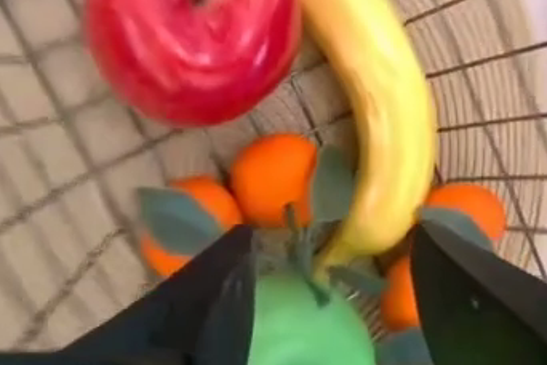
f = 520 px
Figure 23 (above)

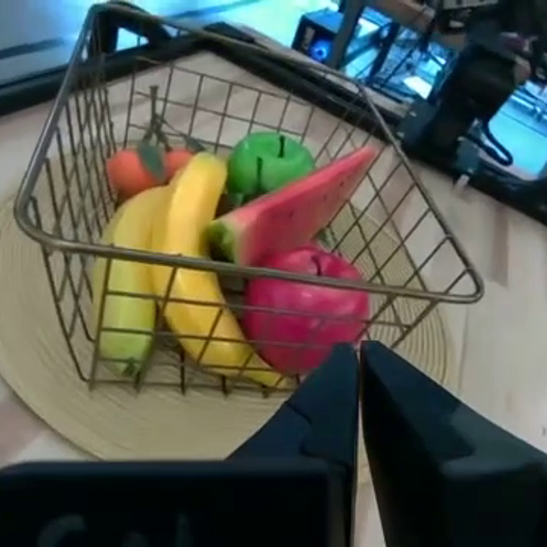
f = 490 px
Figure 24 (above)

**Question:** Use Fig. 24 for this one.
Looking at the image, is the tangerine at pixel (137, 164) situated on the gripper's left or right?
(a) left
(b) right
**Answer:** (a)

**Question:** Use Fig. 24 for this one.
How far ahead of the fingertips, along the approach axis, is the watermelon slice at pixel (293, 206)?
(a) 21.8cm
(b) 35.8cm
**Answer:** (a)

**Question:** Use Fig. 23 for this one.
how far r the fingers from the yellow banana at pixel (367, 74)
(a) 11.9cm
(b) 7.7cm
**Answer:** (a)

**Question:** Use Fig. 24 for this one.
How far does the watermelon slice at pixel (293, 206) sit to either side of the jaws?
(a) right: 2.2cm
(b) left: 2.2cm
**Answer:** (b)

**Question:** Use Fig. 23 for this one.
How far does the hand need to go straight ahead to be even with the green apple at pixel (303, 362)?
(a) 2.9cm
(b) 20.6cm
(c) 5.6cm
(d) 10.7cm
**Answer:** (c)

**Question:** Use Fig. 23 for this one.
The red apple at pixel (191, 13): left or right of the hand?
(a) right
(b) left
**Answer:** (b)

